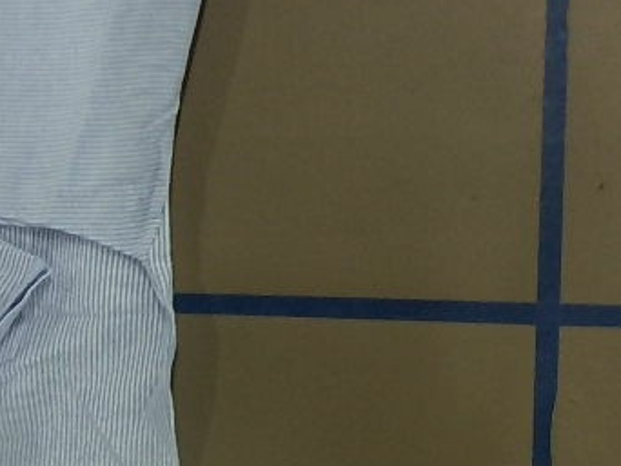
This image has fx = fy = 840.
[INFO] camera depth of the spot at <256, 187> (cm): 39.5
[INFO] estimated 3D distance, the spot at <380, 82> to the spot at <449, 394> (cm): 14.5
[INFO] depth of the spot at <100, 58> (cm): 40.6
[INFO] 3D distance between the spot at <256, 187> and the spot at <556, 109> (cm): 13.9
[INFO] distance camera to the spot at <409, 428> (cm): 37.2
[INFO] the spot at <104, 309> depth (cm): 39.4
